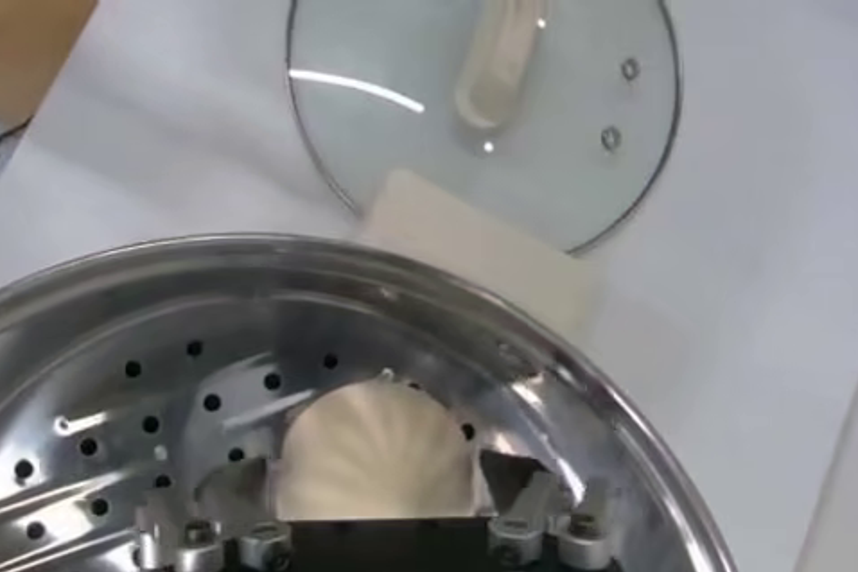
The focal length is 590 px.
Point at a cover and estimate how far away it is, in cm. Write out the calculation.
Location: (480, 106)
Endpoints: (302, 125), (675, 125)
Span in the image = 675 - 302 = 373 px
Real span ≈ 27.5 cm
Depth = focal length · real span / span in the image = 590 · 27.5 / 373 = 43.5 cm
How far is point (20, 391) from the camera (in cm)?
21.6
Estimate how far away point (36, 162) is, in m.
0.374
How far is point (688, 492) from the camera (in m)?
0.170
